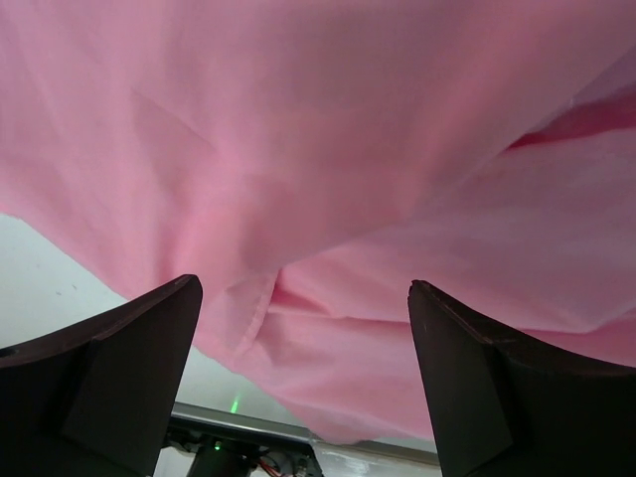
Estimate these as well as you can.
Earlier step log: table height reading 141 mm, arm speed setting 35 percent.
> I want to know how far point x=244, y=54 is from the camera. (Unit: meters)
0.142
> closer one? point x=564, y=99 / point x=71, y=108
point x=564, y=99
> Would you say the pillowcase located at x=318, y=149 sits under 0.1m away from the camera? Yes or no?
No
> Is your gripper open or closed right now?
My gripper is open.
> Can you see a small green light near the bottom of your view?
Yes, there is a small green light near the bottom of my view.
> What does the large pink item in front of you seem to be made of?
Thin, soft fabric
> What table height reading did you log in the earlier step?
The table height reading I logged was 141 mm.
> I need to know which is nearer the camera, point x=82, y=50 or point x=320, y=342.
point x=82, y=50
